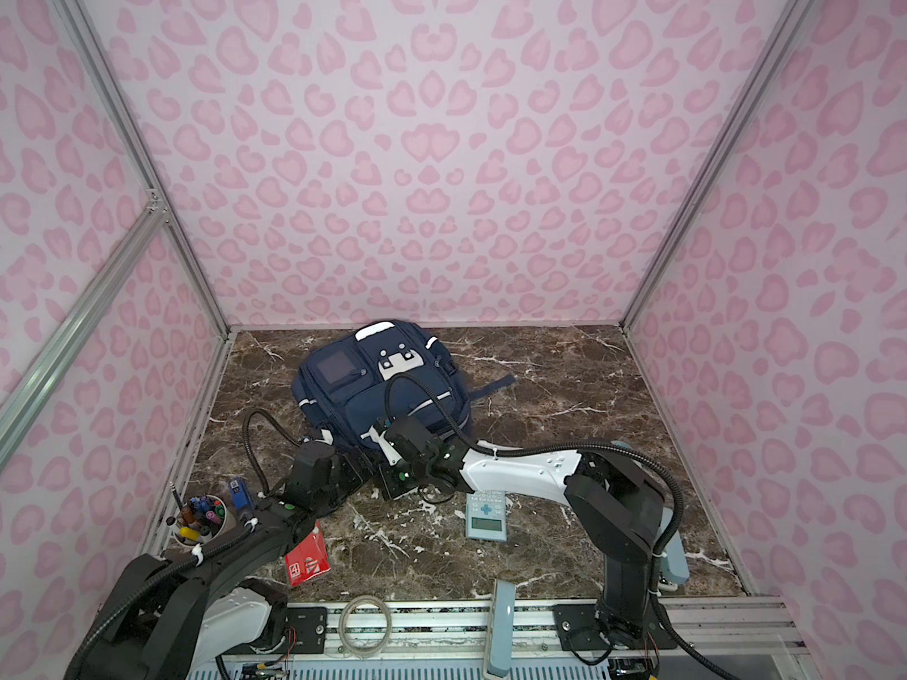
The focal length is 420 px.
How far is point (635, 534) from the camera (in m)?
0.48
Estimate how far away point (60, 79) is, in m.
0.70
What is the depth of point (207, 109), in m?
0.83
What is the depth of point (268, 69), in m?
0.79
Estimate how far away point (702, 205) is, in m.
0.95
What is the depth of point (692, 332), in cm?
101.3
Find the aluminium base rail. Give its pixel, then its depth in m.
(419, 628), 0.762 m
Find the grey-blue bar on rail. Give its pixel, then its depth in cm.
(505, 591), 75.6 cm
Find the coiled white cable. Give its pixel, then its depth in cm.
(371, 599), 76.6 cm
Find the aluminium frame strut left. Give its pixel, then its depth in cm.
(45, 365), 63.9 cm
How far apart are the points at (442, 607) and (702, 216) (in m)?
1.01
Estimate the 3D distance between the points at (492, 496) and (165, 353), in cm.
82.0
